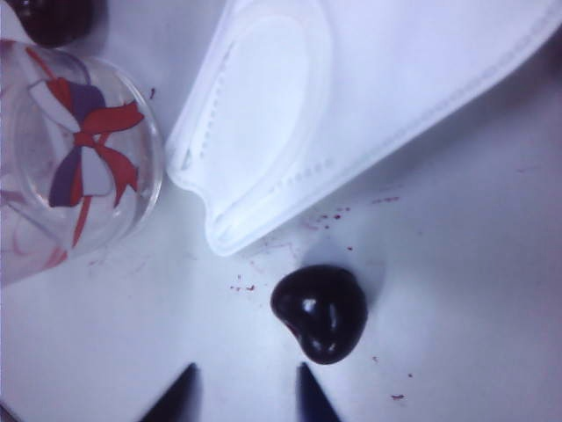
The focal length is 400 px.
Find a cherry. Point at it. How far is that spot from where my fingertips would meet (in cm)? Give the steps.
Where the fingertips would meet: at (248, 365), depth ~ 9.6 cm
Cherry: at (320, 311), depth ~ 11.8 cm
Forward = object depth - fingertip depth = 11.8 - 9.6 = 2.2 cm
Right of the fingertips ~ 1.9 cm
Down from the fingertips ~ -0.7 cm
Total distance = sqrt(forward**2 + right**2 + down**2) = sqrt(2.2**2 + 1.9**2 + (-0.7)**2) = 3.0 cm
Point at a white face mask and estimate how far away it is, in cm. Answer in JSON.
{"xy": [351, 98], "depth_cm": 10.0}
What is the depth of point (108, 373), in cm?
18.9
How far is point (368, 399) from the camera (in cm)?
8.3
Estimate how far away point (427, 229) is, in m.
0.12
